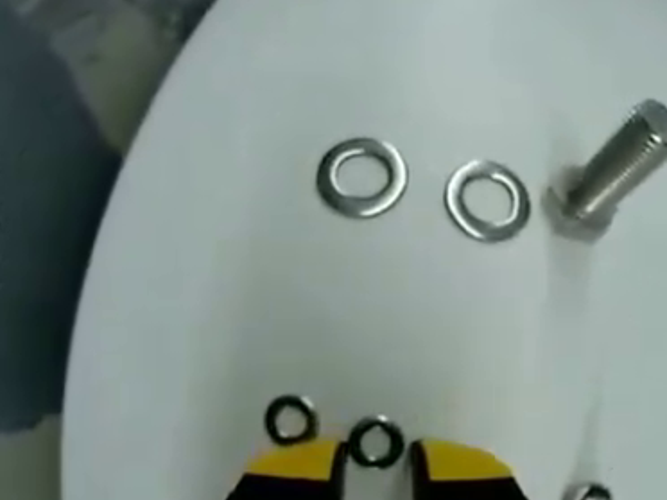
<question>How wide is the small washer at column 357, row 206, for grasping purposes (cm)? Format: JSON</question>
<answer>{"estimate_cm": 3.5}</answer>
<question>Depth to the small washer at column 357, row 206, please. Measure in cm. Format: JSON</question>
<answer>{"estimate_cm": 14.3}</answer>
